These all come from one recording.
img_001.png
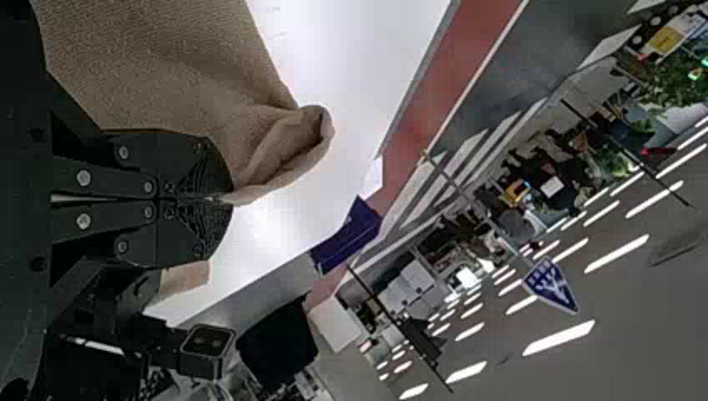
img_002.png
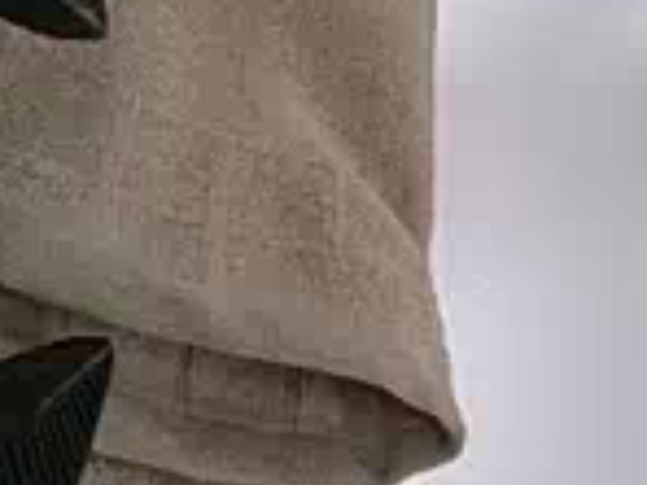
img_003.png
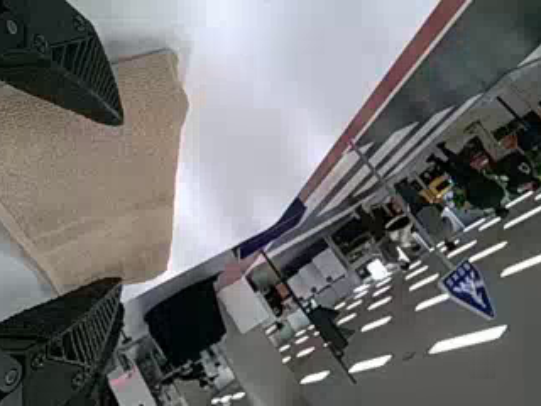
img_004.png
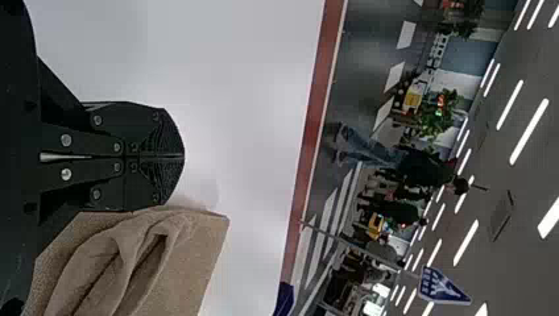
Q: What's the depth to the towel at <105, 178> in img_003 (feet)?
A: 1.1ft.
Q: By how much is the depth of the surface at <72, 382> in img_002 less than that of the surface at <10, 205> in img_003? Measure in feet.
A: 0.4ft.
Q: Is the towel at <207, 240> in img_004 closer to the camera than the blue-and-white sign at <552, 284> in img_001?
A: Yes.
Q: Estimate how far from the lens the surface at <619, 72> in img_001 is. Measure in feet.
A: 22.9ft.
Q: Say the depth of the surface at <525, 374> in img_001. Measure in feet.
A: 15.3ft.
